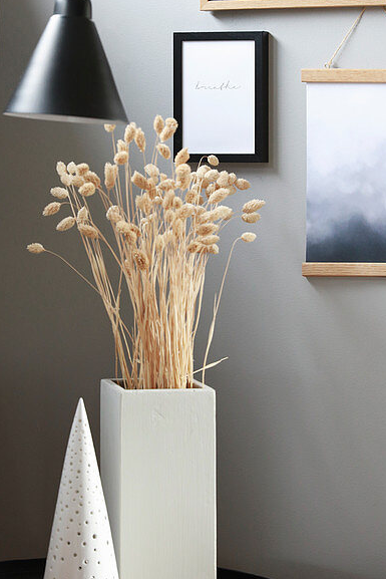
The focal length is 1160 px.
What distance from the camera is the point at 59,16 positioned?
179 centimetres

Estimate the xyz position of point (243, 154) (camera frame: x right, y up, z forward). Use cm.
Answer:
(9, 25, 218)

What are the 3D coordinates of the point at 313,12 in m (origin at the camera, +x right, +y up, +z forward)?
(0.22, 0.51, 2.14)

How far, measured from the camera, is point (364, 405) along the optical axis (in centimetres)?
216

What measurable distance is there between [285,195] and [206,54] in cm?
31

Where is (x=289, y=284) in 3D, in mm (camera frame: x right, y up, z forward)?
(180, 10, 2184)

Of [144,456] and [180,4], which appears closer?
[144,456]

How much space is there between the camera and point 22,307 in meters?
2.35

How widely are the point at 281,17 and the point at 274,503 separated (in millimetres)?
915

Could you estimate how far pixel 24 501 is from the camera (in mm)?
2364

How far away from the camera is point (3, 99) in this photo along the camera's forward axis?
2.33m

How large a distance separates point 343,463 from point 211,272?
432mm

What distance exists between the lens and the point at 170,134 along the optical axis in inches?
74.1

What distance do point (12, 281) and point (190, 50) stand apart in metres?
0.59

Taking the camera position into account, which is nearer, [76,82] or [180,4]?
[76,82]

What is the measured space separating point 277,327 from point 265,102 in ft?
1.38

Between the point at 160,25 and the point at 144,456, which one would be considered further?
the point at 160,25

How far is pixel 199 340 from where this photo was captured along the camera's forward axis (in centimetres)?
225

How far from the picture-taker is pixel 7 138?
2.33 metres

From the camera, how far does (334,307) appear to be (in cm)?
216

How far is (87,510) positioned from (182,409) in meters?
0.23
